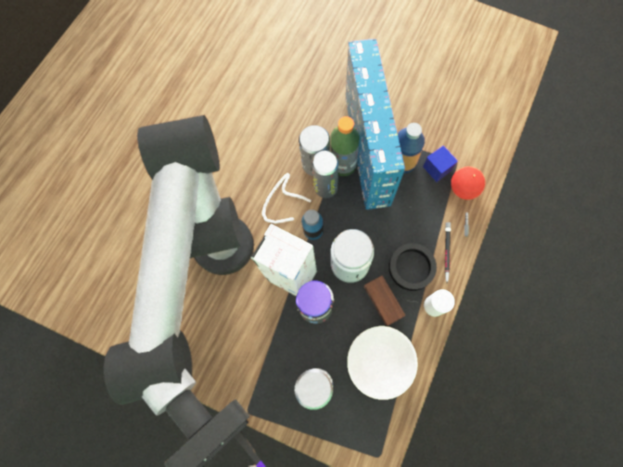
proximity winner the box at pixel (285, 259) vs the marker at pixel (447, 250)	box
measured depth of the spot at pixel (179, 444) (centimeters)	158.1
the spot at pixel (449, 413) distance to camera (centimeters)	156.2
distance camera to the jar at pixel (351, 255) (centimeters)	81.0
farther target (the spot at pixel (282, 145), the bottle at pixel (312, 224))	spot at pixel (282, 145)
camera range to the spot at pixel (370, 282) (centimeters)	90.4
